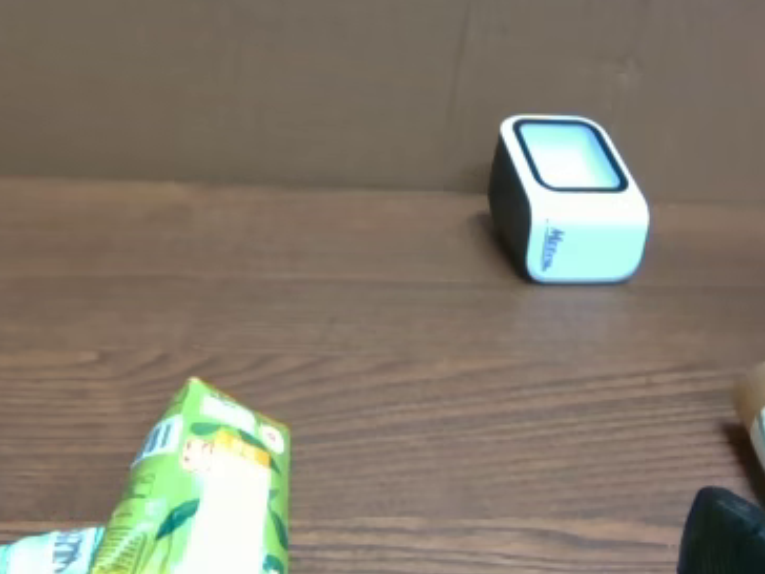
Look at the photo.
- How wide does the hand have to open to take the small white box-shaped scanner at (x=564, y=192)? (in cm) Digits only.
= 10.9
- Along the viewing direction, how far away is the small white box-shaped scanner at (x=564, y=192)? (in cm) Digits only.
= 48.3
